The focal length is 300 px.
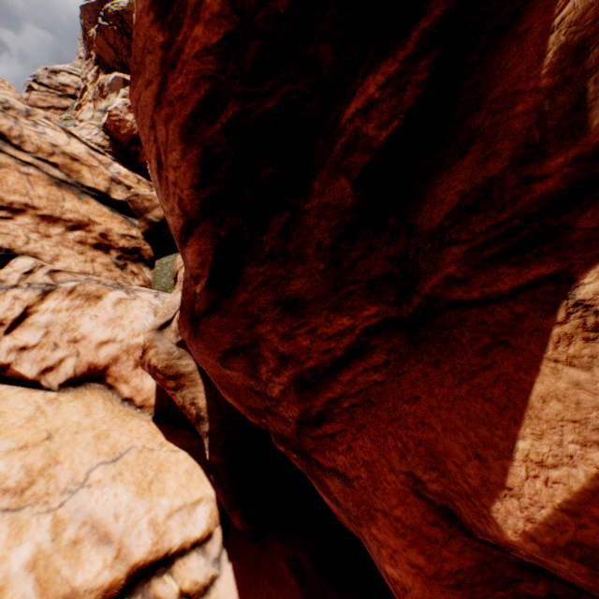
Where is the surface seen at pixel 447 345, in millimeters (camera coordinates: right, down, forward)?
(1273, 398, 2570)

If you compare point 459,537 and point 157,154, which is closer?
point 459,537

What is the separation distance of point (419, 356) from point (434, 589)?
204cm

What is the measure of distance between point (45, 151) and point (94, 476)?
17.9 m

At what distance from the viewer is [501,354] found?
224cm

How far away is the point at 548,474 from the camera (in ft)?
5.98

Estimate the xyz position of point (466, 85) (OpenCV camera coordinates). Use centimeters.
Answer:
(132, -169, 236)

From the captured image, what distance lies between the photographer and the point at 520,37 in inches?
80.0

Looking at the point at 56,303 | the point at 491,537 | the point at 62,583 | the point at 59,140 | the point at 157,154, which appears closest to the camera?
the point at 491,537

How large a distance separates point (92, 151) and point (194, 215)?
75.5 feet

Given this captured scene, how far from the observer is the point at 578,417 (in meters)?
1.75

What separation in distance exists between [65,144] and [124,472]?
19.8 metres

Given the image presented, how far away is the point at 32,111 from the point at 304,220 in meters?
25.5

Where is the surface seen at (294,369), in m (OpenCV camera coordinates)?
(-0.07, 0.91, 3.90)

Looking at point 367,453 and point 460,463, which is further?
point 367,453

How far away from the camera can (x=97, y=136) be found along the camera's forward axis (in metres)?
29.4

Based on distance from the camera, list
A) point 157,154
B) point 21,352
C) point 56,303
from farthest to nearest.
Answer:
point 56,303, point 21,352, point 157,154

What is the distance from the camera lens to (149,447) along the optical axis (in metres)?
8.34

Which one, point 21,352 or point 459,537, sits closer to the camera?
point 459,537

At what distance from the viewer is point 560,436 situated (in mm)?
1806

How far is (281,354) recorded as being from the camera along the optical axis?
402 cm

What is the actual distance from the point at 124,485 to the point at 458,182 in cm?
930

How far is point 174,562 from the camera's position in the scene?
6414mm
